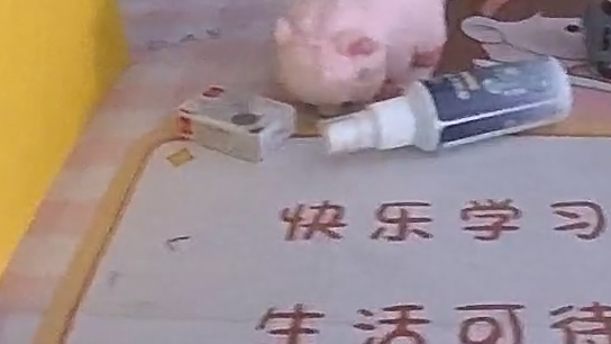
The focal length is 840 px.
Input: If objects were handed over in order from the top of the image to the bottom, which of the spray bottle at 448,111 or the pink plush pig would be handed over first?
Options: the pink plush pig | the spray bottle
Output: the pink plush pig
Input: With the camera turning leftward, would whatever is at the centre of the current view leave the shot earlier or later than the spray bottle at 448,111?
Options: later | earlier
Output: later
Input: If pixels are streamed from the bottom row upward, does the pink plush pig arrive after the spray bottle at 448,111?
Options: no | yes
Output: yes
